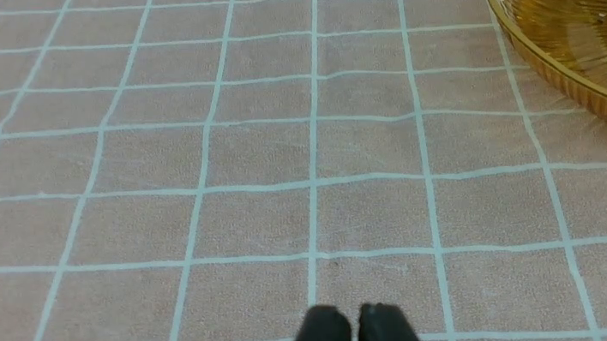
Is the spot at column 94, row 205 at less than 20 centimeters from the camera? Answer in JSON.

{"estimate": false}

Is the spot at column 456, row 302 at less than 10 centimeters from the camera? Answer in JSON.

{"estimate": false}

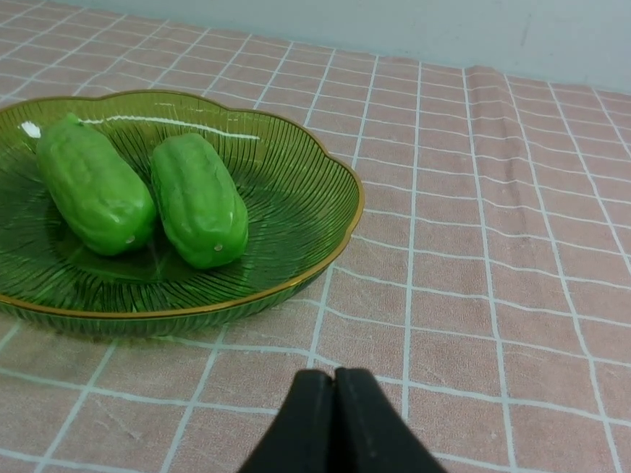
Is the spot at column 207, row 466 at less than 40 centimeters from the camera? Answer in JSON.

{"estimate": true}

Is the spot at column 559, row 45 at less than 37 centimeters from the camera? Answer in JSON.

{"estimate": false}

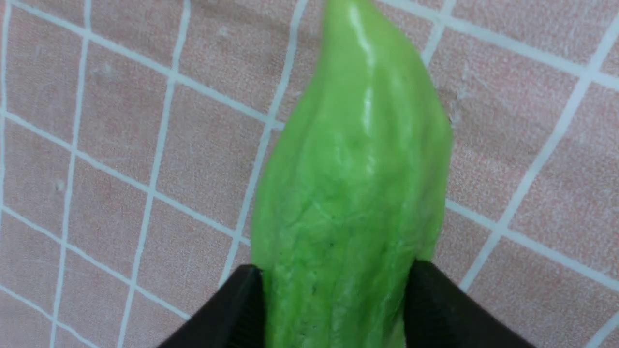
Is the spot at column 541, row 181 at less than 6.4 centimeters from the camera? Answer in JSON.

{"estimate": false}

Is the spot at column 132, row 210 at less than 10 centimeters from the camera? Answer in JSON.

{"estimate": false}

